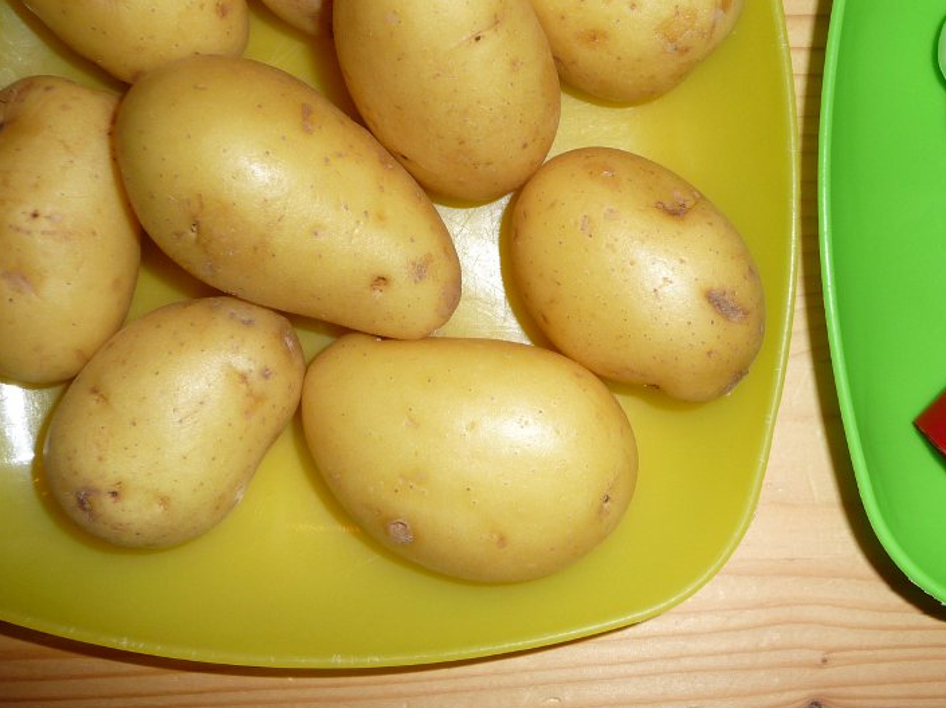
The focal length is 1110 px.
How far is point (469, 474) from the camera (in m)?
0.209
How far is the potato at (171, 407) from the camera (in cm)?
22.9
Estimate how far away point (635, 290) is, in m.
0.216
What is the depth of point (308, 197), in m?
0.207
